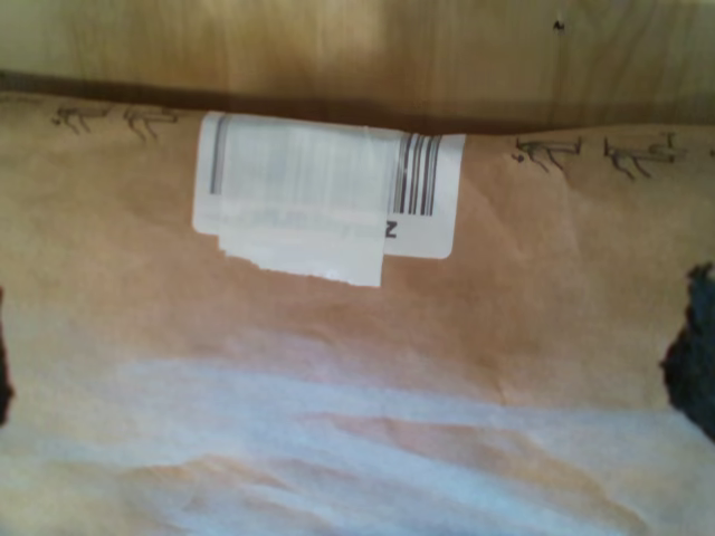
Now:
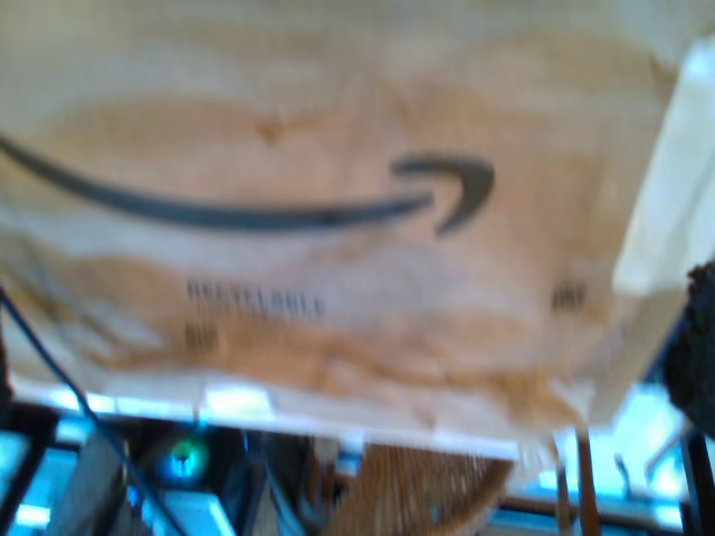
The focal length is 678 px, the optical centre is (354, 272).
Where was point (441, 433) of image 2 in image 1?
out of view
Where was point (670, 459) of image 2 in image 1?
out of view
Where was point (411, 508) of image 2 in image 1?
out of view
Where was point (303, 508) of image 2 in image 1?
out of view
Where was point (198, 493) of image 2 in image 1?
out of view
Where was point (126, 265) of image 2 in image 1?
out of view
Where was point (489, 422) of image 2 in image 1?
out of view
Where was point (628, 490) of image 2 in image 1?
out of view
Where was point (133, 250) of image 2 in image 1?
out of view
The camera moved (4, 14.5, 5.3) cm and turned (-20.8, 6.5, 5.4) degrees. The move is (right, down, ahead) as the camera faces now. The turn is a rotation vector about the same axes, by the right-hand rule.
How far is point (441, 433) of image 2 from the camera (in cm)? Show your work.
Same point in image 1: out of view, so can't triangulate
Estimated depth ≈ 52.4 cm
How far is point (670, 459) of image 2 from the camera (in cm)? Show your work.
Same point in image 1: out of view, so can't triangulate
Estimated depth ≈ 227.2 cm
